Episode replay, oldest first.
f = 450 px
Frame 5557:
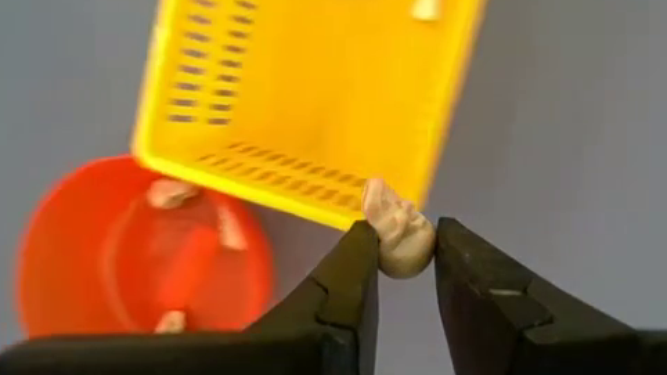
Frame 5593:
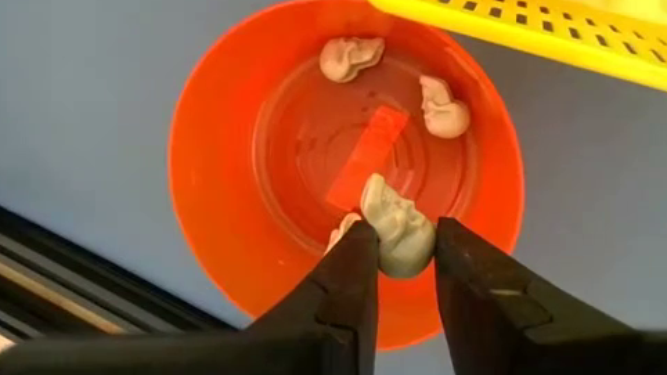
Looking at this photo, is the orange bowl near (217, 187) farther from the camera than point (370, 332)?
Yes
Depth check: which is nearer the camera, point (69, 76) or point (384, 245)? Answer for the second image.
Point (384, 245)
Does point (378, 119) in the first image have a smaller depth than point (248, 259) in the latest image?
No
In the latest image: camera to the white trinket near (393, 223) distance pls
10.1cm
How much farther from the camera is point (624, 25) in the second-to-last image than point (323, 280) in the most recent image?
10.7cm
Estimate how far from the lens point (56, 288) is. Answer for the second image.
24.7cm
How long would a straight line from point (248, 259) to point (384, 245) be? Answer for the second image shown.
8.8cm
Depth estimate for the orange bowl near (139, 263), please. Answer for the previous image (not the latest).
24.9cm
